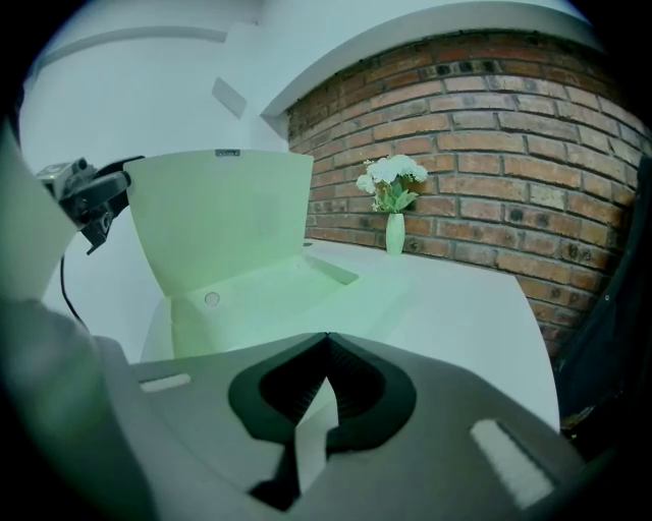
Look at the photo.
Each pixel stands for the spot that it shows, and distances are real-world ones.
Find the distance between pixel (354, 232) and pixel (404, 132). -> That's roughly 0.372 metres.
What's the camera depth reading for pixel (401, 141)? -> Roughly 0.355 metres from the viewpoint.
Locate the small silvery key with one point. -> I can't find the small silvery key in this picture.
